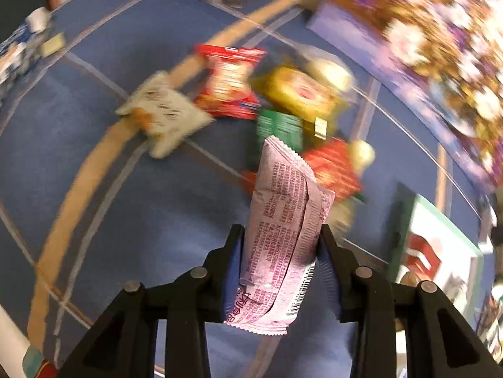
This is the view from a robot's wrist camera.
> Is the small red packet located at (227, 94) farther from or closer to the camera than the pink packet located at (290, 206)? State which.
farther
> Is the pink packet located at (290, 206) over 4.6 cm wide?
no
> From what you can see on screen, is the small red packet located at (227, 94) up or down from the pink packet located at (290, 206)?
up
